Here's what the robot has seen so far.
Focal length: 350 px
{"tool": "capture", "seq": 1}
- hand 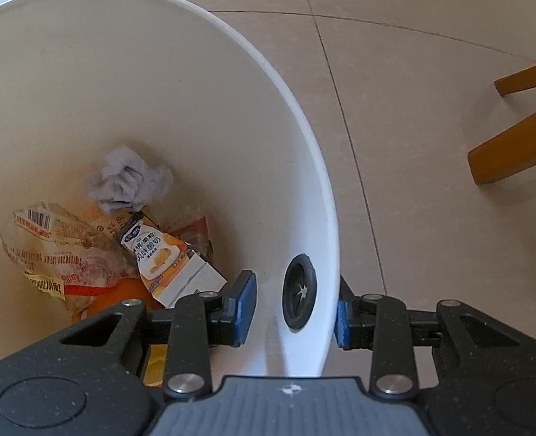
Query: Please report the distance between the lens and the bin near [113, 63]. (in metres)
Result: I'd say 0.171m.
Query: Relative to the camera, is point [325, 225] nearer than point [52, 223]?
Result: Yes
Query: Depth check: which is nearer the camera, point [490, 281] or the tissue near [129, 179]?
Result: Looks like the tissue near [129, 179].
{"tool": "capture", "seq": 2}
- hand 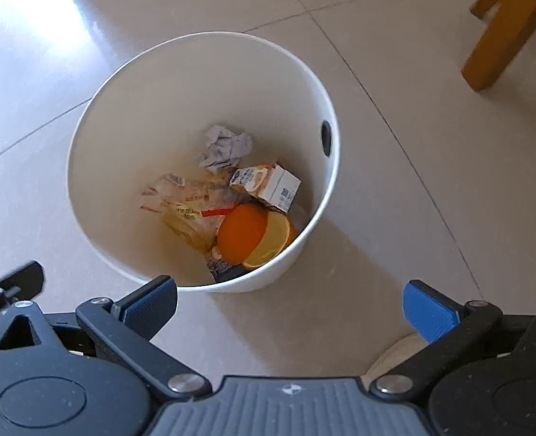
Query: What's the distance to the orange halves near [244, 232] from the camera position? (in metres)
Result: That's 0.446m.
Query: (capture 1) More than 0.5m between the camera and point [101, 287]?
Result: No
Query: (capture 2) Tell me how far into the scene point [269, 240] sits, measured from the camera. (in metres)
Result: That's 0.436m.
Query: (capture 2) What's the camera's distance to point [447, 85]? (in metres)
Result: 0.603m or so.
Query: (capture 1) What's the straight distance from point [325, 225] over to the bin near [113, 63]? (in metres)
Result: Estimated: 0.143m.
